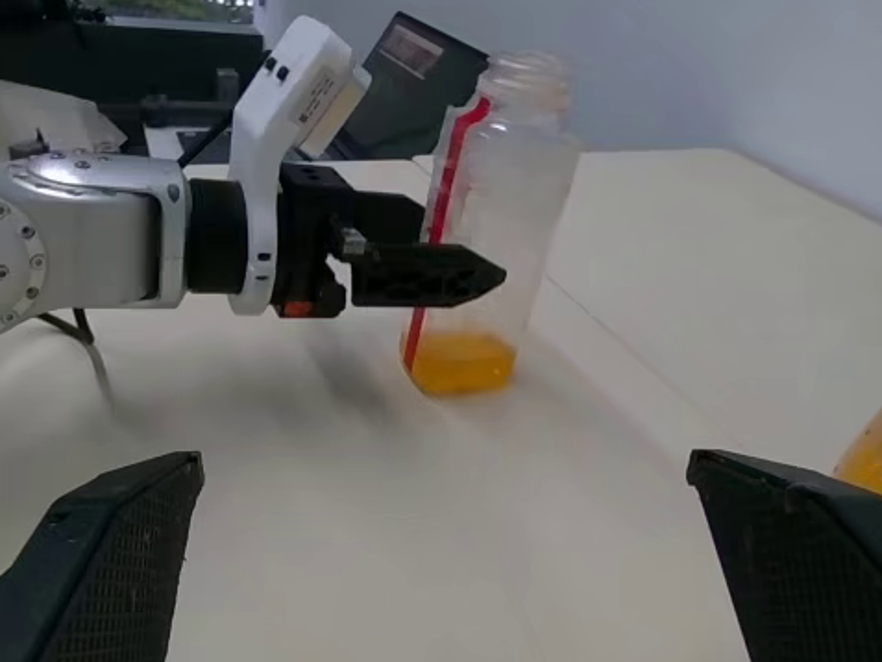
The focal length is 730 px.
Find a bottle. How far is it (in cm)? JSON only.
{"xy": [507, 156], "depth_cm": 30.1}
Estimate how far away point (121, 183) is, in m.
0.273
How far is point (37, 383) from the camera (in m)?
0.348
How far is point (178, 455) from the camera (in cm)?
10.0
